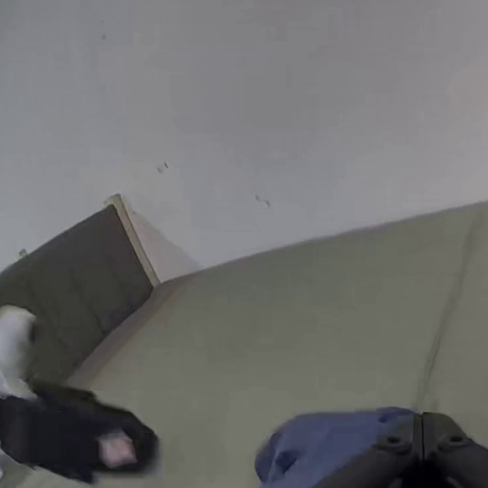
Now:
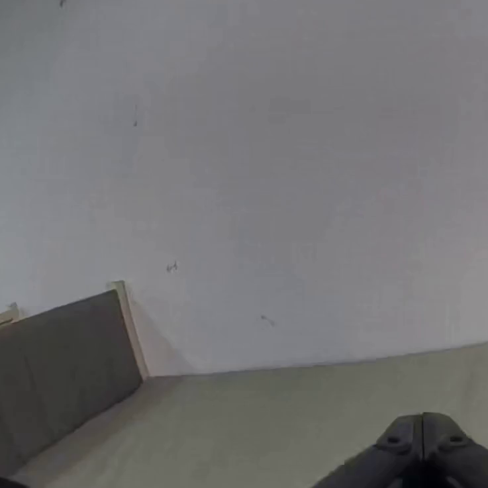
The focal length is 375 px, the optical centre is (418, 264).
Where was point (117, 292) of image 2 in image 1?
[115, 206]
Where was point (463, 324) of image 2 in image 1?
[462, 183]
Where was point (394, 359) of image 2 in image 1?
[393, 225]
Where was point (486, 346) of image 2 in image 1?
[487, 205]
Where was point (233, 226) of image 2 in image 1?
[215, 115]
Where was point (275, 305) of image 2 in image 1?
[268, 186]
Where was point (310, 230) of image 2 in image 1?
[292, 104]
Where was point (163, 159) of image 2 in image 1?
[136, 67]
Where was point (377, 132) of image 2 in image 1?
out of view
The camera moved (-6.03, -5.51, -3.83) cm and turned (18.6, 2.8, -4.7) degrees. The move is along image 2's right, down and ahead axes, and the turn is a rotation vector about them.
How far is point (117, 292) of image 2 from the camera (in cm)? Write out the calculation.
Match in image 1: (115, 206)
Lens distortion: too large to triangulate
Estimated depth: about 109.1 cm
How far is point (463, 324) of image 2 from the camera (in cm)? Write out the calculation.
Match in image 1: (462, 183)
Lens distortion: small
With the camera's turn undone = (462, 183) rotated by (-18.6, -2.8, 4.7) degrees = (444, 309)
Disparity in x = 444 - 463 = -19 px
Pixels from centre = 444 - 418 = 26 px
Depth = (focal length * move right - pixels from centre * move ahead) / disparity = (375 * (-6.03) - 26 * (-3.83)) / (-19) = (-2261.25 - (-99.58)) / (-19) = -2161.67 / (-19) = 113.8 cm
